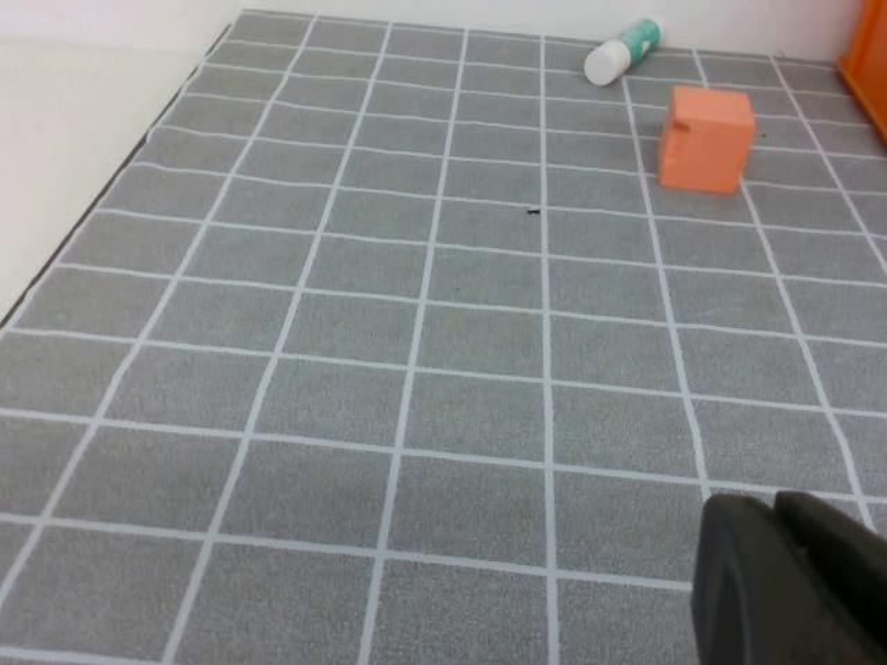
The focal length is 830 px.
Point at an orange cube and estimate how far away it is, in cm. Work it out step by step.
Position in the image: (710, 123)
Edges: (700, 190), (713, 90)
Span in pixels = √((713 - 700)² + (190 - 90)²) = 101 px
Physical span ≈ 4.9 cm
Depth = focal length × physical span / span in pixels = 830 × 4.9 / 101 = 40.3 cm
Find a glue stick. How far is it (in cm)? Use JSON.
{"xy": [614, 56], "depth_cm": 49.9}
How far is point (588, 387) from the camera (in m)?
0.304
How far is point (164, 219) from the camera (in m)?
0.376
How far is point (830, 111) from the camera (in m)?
0.492
